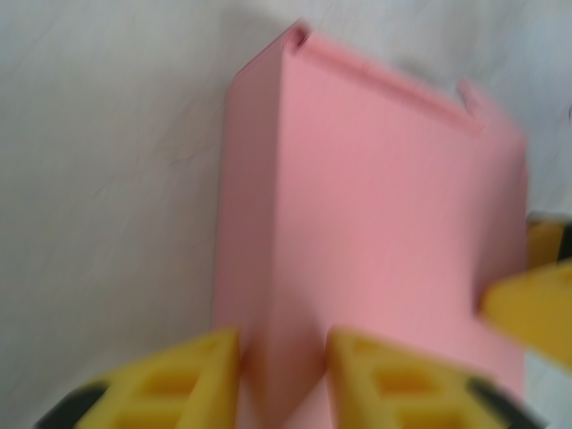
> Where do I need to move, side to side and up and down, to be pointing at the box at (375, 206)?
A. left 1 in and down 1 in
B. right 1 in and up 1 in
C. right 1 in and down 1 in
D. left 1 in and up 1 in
B
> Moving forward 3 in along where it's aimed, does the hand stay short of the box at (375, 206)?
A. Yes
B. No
B
